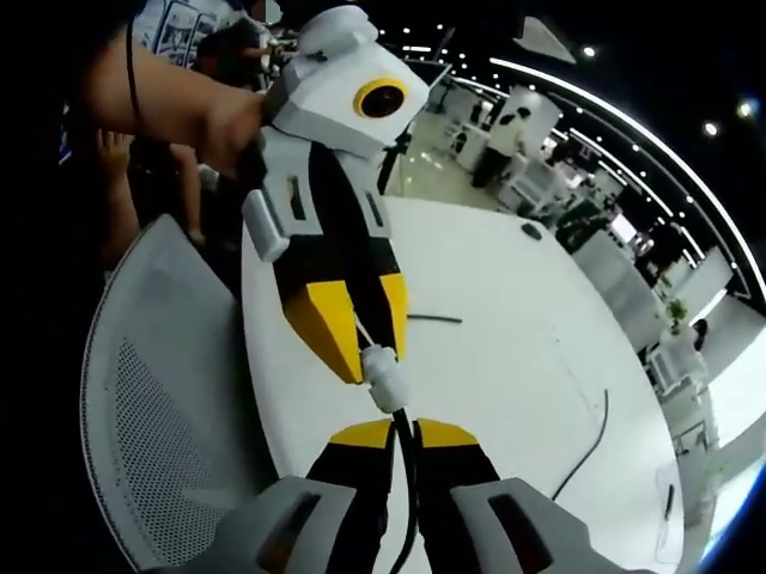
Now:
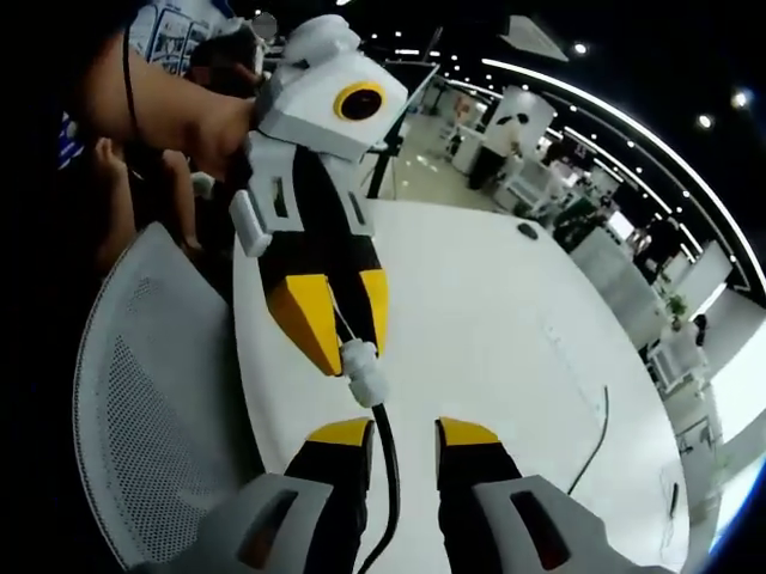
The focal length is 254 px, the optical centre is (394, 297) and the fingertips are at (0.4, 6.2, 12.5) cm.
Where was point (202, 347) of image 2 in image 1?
[211, 343]
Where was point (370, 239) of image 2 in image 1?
[388, 242]
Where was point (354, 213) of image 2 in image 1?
[372, 214]
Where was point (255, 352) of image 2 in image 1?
[264, 349]
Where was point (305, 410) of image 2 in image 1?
[314, 410]
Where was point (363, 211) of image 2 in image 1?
[380, 211]
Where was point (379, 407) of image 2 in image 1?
[400, 412]
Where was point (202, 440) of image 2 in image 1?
[210, 438]
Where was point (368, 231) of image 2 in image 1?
[385, 233]
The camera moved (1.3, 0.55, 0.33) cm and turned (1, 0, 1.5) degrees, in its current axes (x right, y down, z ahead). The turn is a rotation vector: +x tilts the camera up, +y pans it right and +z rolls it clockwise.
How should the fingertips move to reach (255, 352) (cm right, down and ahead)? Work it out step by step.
Same point in image 1: (264, 349)
Lens distortion: too large to triangulate
Depth by eye ≈ 28.2 cm
Right of the camera ≈ -17.5 cm
Down from the camera ≈ 7.0 cm
Offset = (right, down, depth) − fingertips = (-17.5, 7.0, 28.2) − (0.4, 6.2, 12.5) = (-17.9, 0.8, 15.7) cm
Between the fingers? no
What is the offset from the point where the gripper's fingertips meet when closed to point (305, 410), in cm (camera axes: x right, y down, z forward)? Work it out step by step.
Same point in image 1: (314, 410)
Lens distortion: too large to triangulate
Depth by eye ≈ 25.9 cm
Right of the camera ≈ -10.2 cm
Down from the camera ≈ 13.1 cm
Offset = (right, down, depth) − fingertips = (-10.2, 13.1, 25.9) − (0.4, 6.2, 12.5) = (-10.6, 6.9, 13.4) cm
Between the fingers? no
